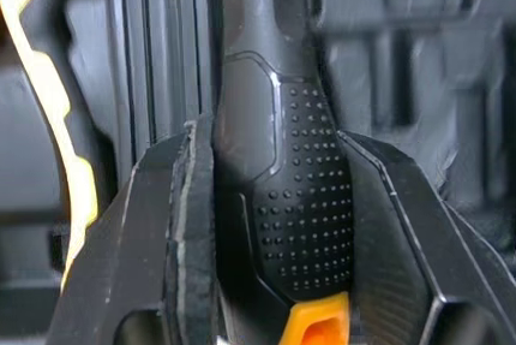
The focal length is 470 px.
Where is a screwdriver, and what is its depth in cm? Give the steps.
Pixel: (283, 180)
Endpoints: (216, 114), (329, 111)
Span in the image = √((329 − 216)² + (114 − 111)²) = 113 px
Actual span ≈ 2.0 cm
Distance = focal length × actual span / span in the image = 470 × 2.0 / 113 = 8.3 cm
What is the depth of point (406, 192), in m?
0.07
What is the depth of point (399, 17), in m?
0.13
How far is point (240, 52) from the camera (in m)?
0.09
